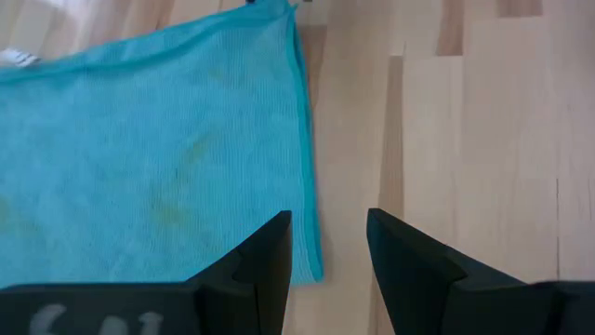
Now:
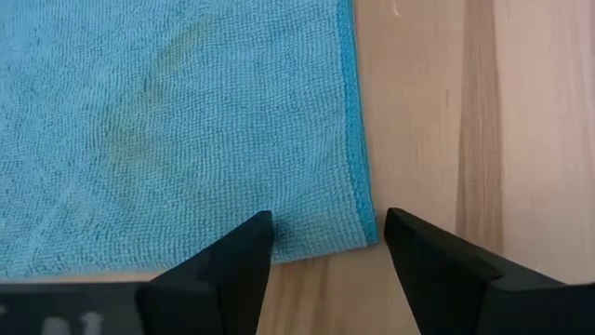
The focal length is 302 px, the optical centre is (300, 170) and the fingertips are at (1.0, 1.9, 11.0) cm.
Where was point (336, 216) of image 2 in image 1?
[296, 263]
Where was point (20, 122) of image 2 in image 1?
[97, 197]
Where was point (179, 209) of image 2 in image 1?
[199, 259]
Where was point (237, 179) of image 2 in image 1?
[236, 239]
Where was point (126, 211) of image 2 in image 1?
[166, 259]
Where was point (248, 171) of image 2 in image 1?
[243, 234]
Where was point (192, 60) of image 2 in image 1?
[207, 157]
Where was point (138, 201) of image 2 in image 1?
[174, 253]
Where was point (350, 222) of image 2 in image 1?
[305, 269]
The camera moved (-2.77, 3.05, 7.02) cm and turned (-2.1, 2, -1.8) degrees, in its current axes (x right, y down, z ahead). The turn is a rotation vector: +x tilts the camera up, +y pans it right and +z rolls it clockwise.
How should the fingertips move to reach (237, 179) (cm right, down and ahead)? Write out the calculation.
Match in image 1: (236, 239)
Lens distortion: small
Without the rotation = (236, 239) rotated by (2.1, -2, 1.8) degrees = (223, 226)
Shift in y = 226 - 179 = 47 px
Pixels from centre = 226 - 170 = 56 px
Depth = (focal length * move down - pixels from centre * move ahead) / shift = (302 * 3.05 - 56 * 7.02) / 47 = (921.1 - 393.12) / 47 = 527.98 / 47 = 11.2 cm
Right of the camera = (x - centre x) * depth / focal length = (237 - 300) * 11.2 / 302 = -2.3 cm
Down from the camera = (y - centre y) * depth / focal length = (179 - 170) * 11.2 / 302 = 0.3 cm
From the fingertips = (right, down, depth) - fingertips = (-2.3, 0.3, 11.2) - (1.0, 1.9, 11.0) = (-3.3, -1.6, 0.2) cm
Between the fingers? maybe
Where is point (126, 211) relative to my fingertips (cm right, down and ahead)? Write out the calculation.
Match in image 1: (166, 259)
Lens distortion: small
Without the rotation = (166, 259) rotated by (2.1, -2, 1.8) degrees = (152, 244)
Shift in y = 244 - 211 = 33 px
Pixels from centre = 244 - 170 = 74 px
Depth = (focal length * move down - pixels from centre * move ahead) / shift = (302 * 3.05 - 74 * 7.02) / 33 = (921.1 - 519.48) / 33 = 401.62 / 33 = 12.2 cm
Right of the camera = (x - centre x) * depth / focal length = (126 - 300) * 12.2 / 302 = -7.0 cm
Down from the camera = (y - centre y) * depth / focal length = (211 - 170) * 12.2 / 302 = 1.7 cm
From the fingertips = (right, down, depth) - fingertips = (-7.0, 1.7, 12.2) - (1.0, 1.9, 11.0) = (-8.0, -0.2, 1.2) cm
Between the fingers? no
